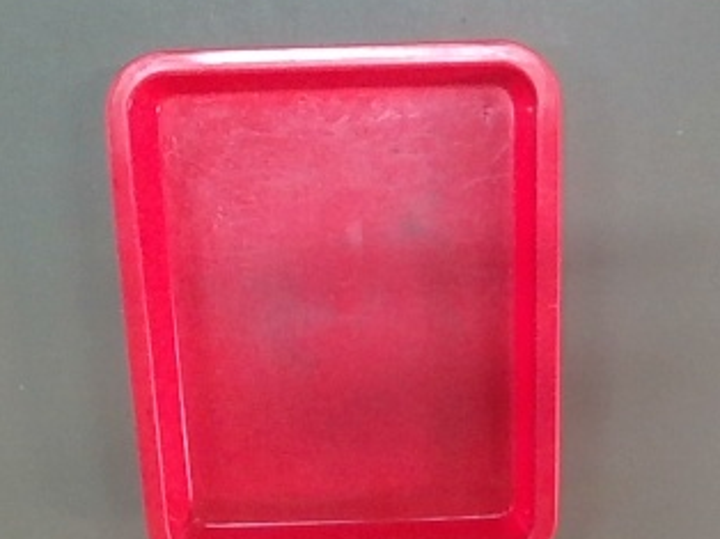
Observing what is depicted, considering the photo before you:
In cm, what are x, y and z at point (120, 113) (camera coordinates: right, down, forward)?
(-13.8, -9.0, 52.3)

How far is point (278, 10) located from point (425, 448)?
0.29 meters

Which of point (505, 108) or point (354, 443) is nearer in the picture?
point (505, 108)

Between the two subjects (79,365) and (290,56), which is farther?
(79,365)

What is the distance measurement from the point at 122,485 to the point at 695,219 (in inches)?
16.24

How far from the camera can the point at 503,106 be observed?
0.54m

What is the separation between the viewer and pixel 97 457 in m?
0.59

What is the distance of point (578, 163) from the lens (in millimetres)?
547

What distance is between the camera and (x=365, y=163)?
551 mm

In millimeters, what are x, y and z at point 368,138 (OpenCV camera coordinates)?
(5, -80, 548)

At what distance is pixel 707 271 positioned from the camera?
1.823 feet

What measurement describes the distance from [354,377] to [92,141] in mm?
219

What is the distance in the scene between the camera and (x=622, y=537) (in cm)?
59.1

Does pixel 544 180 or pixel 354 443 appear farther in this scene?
pixel 354 443

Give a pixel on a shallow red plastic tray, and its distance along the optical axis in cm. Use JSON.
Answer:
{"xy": [335, 308], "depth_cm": 56.8}

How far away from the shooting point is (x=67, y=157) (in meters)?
0.56

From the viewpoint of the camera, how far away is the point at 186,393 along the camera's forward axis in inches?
22.91

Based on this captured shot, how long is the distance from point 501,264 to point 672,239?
0.11 meters
